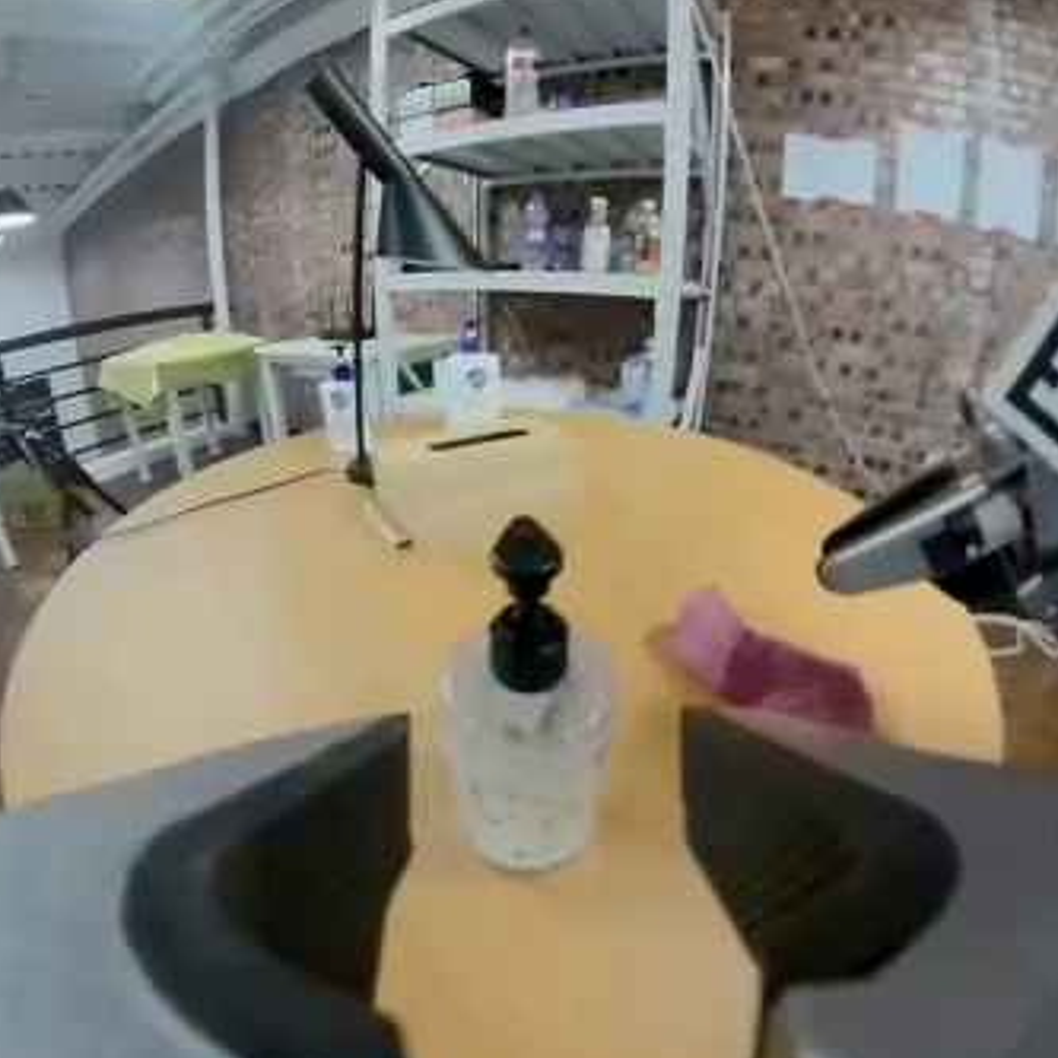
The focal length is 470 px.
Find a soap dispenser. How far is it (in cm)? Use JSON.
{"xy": [529, 741], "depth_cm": 15.3}
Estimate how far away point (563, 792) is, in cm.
16.4
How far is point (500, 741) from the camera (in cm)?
15.5
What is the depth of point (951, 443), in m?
1.222
